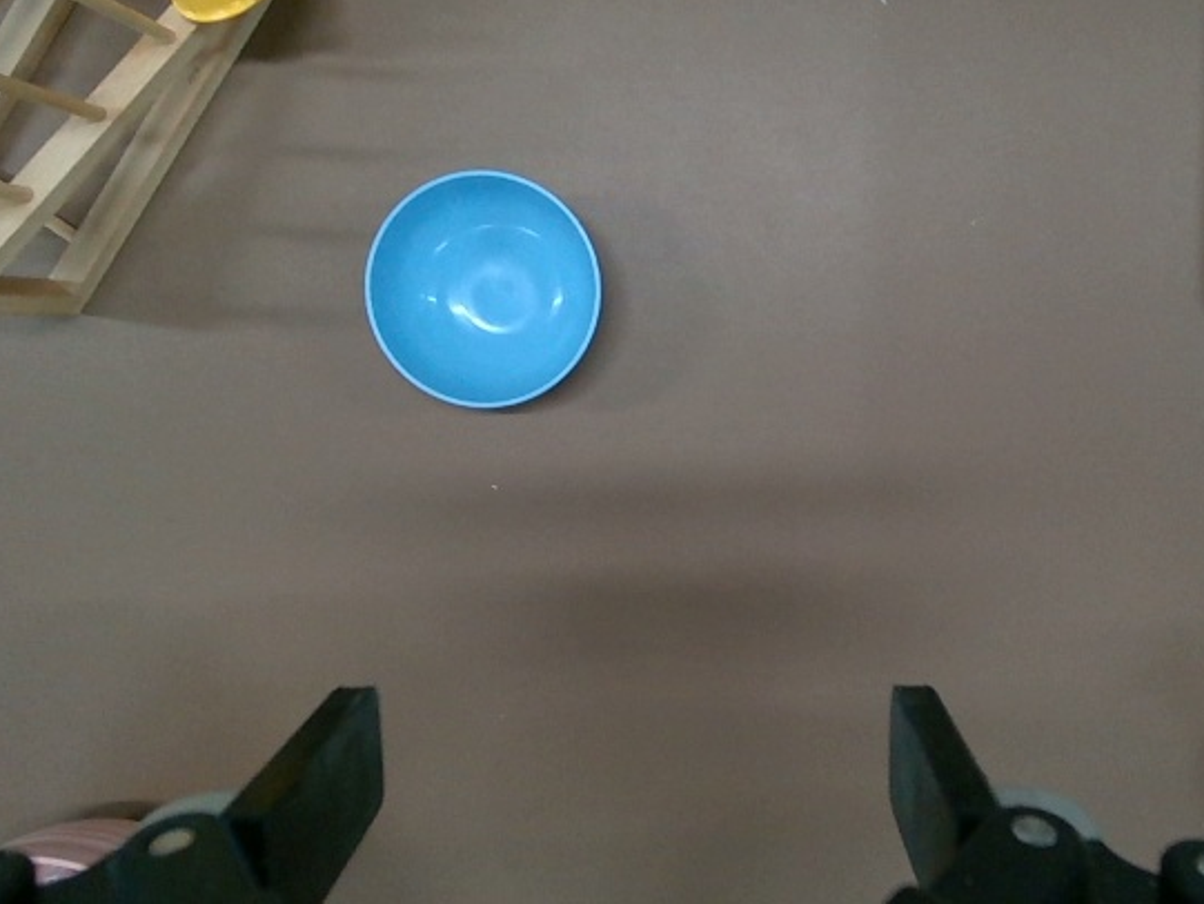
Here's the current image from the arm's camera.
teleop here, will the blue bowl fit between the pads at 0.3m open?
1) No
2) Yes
2
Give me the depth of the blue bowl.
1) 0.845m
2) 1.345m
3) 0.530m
3
